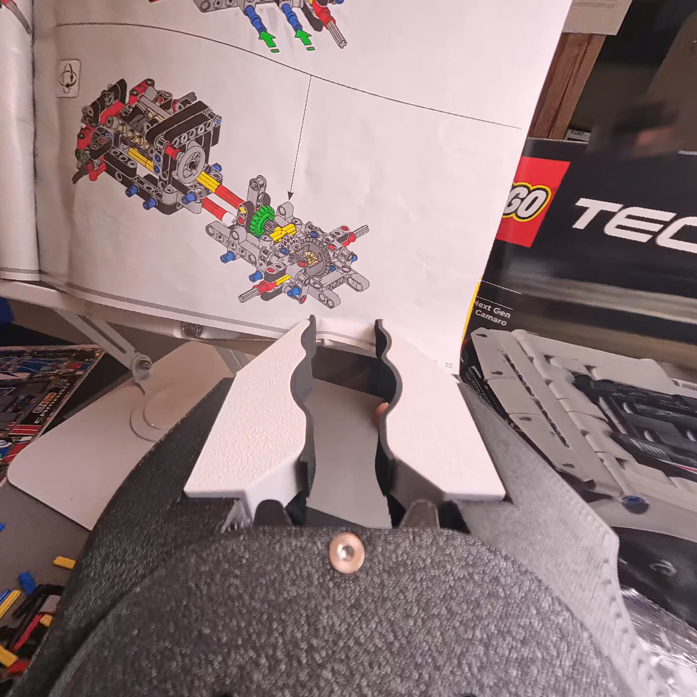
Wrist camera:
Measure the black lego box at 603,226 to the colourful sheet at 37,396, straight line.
491 mm.
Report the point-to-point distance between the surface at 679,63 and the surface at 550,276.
4847 mm.
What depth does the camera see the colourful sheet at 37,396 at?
309 mm.
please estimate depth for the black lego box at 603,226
136 mm.
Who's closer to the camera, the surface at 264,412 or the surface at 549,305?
The surface at 264,412.
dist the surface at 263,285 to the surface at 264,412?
80 mm.
